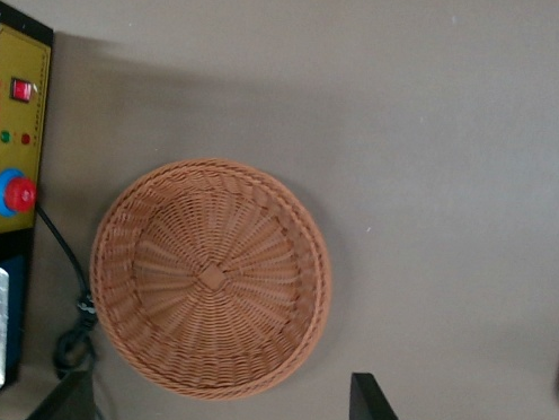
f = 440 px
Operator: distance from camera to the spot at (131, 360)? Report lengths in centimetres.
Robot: 52.3 centimetres
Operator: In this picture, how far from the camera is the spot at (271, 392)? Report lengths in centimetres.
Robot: 57.0 centimetres
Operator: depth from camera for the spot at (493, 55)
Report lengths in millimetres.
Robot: 515 millimetres
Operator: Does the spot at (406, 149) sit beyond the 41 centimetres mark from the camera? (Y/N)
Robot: Y
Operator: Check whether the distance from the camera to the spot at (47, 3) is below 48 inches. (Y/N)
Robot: Y
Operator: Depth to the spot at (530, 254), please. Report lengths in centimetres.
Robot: 52.7 centimetres
